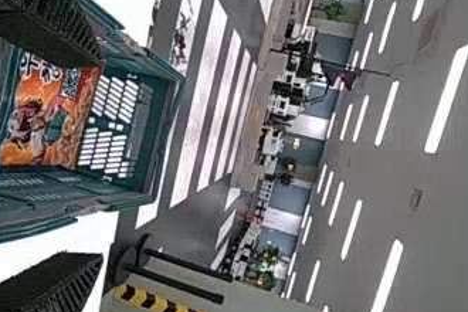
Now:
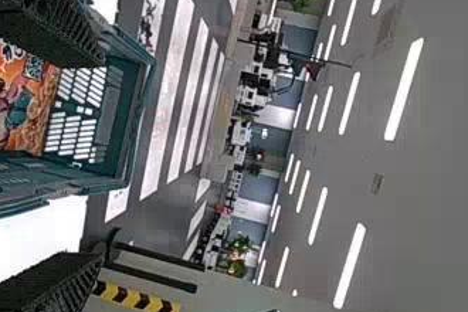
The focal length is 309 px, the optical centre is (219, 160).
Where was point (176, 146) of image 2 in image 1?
[207, 156]
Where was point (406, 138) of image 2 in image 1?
[449, 150]
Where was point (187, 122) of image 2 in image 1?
[218, 133]
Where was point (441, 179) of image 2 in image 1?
out of view
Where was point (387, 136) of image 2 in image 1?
[428, 148]
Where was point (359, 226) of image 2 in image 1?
[396, 242]
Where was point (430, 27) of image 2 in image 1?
out of view
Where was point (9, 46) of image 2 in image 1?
[47, 68]
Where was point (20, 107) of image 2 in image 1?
[56, 125]
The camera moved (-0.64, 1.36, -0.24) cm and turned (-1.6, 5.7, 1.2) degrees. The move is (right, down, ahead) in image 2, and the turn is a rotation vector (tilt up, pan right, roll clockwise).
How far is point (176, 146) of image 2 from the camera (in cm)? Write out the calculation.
Match in image 1: (207, 156)
Lens distortion: small
Corrected for the turn = (207, 156) rotated by (1.6, -5.7, -1.2) degrees = (176, 148)
Parallax in y = 148 − 146 = 2 px, too small to triangulate
Estimated depth ≈ 423.7 cm
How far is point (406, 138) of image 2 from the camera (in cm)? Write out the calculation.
Match in image 1: (449, 150)
Lens distortion: small
Corrected for the turn = (449, 150) rotated by (1.6, -5.7, -1.2) degrees = (404, 138)
Parallax in x = 404 − 406 = -2 px, too small to triangulate
Estimated depth ≈ 350.5 cm
